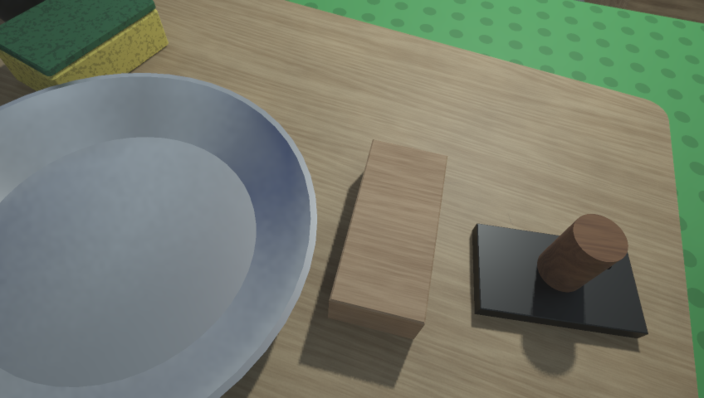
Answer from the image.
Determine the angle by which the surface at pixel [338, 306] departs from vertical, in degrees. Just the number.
1
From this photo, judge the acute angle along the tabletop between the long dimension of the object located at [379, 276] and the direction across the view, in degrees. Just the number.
77
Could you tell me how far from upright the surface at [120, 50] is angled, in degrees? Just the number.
0
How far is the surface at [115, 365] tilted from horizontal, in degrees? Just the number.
0
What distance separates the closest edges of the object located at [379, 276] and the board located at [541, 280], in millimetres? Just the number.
25
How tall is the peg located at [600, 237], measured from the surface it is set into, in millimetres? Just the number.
39
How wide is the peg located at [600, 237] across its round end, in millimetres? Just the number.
25
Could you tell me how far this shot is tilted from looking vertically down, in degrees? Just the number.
33
